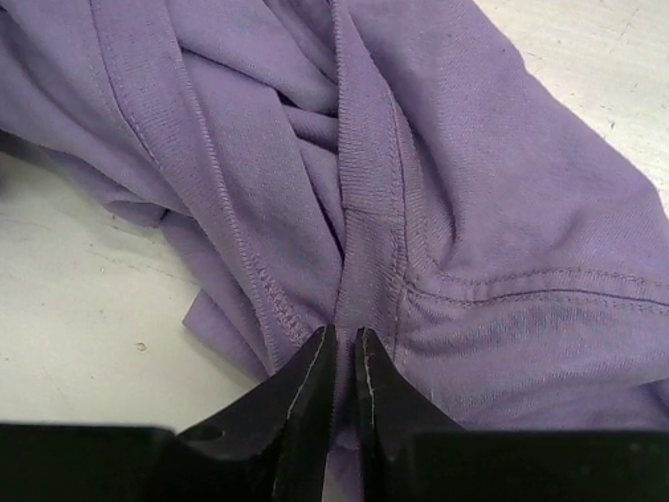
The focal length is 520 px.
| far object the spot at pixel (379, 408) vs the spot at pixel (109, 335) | the spot at pixel (109, 335) |
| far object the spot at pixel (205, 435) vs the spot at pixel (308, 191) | the spot at pixel (308, 191) |
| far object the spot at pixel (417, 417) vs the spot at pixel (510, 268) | the spot at pixel (510, 268) |
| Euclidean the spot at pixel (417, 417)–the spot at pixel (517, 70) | 0.114 metres |
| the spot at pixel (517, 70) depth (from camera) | 0.153 metres |
